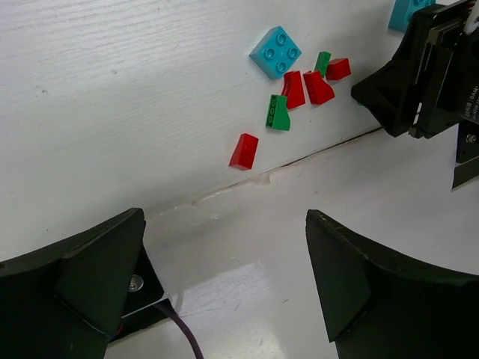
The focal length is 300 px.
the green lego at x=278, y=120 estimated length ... 3.2 cm
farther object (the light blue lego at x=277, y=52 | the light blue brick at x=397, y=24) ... the light blue brick
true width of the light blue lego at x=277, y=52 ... 3.3 cm
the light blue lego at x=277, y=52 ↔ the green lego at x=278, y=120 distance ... 6.0 cm
